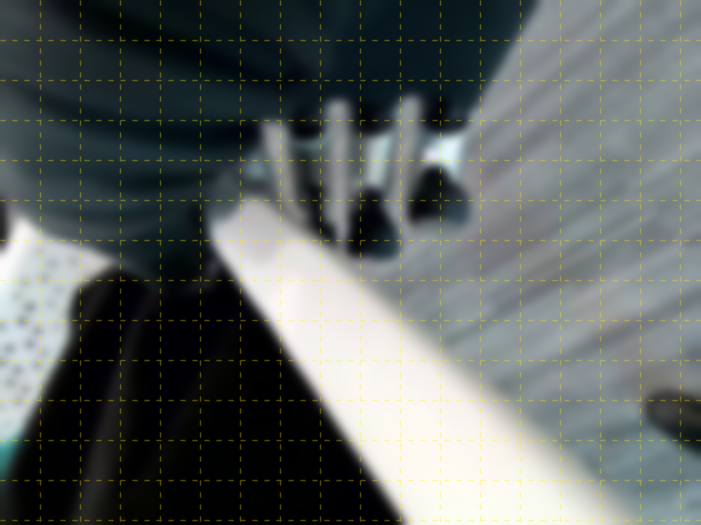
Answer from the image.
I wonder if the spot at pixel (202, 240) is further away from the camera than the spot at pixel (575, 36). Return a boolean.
False

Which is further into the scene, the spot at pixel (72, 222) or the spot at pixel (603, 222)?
spot at pixel (603, 222)

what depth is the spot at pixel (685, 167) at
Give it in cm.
56.0

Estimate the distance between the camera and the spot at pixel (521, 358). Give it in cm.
65.4

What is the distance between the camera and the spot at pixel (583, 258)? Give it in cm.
61.6

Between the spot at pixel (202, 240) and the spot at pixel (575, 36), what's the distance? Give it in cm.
79.3

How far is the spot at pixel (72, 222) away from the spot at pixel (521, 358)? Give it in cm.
71.3

